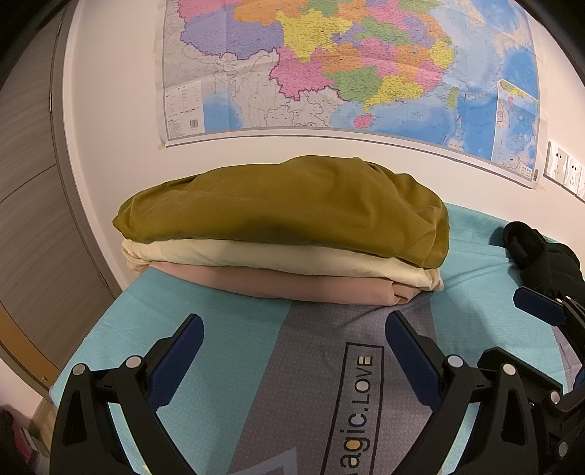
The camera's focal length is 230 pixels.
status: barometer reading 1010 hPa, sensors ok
Query: Are the camera and pixel (327,346) less than 32 cm apart? Return a boolean.
Result: True
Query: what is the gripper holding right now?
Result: nothing, as far as i can see
Query: Depth ordering question: pixel (359,326) in front of pixel (108,289) relative to the camera? Return a boolean.
Result: True
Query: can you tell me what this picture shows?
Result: a stack of folded cloth items sits on a bed with a teal and grey cover, with a colourful map on the wall behind and black gripper parts in the foreground.
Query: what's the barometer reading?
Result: 1010 hPa
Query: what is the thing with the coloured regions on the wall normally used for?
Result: it's normally used for looking up where places are.
Query: Which is the more distant of the olive-brown garment located at (285,208) and the large map located at (347,66)?
Result: The large map.
